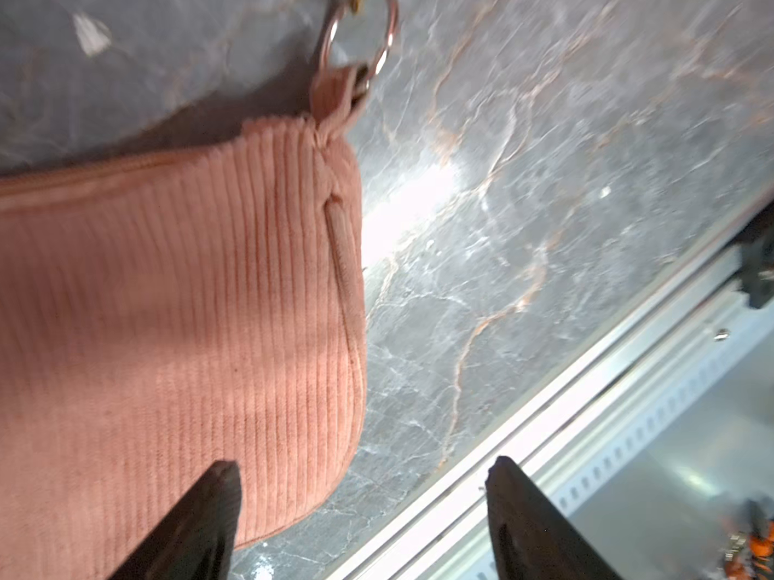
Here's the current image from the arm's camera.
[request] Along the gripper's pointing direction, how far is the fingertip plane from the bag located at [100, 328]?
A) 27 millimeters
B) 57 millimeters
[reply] A
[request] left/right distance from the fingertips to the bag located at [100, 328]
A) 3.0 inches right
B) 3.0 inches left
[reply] B
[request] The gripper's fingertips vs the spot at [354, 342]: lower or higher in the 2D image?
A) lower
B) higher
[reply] A
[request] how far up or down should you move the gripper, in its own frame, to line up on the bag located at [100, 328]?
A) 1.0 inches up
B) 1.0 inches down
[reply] A
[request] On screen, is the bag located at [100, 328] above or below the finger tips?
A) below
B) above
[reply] B
